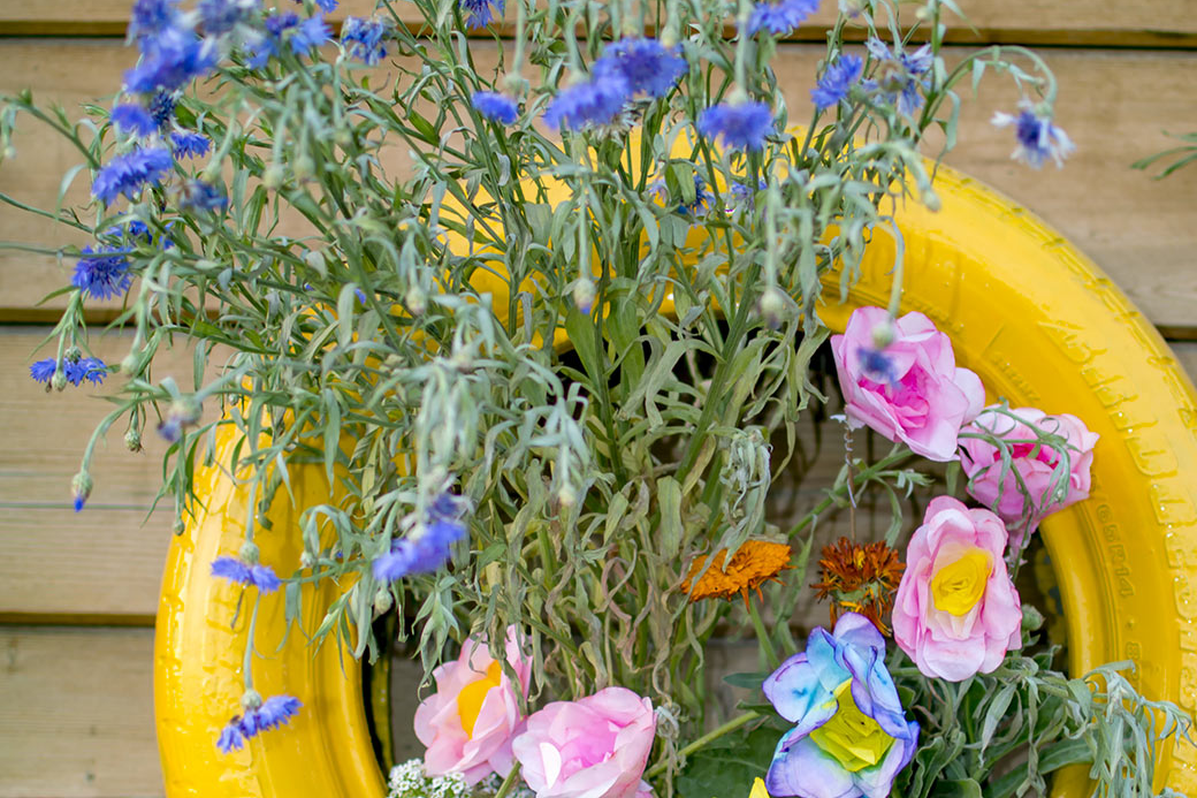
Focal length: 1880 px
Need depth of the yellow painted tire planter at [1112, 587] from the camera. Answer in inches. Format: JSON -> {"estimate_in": 44}
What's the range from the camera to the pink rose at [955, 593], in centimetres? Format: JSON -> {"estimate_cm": 97}
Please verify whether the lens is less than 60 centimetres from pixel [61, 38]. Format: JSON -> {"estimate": false}
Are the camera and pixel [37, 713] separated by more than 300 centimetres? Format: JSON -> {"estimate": false}
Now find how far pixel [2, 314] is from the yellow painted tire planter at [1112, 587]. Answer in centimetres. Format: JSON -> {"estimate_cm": 78}
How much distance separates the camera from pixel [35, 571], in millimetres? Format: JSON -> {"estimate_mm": 1282}
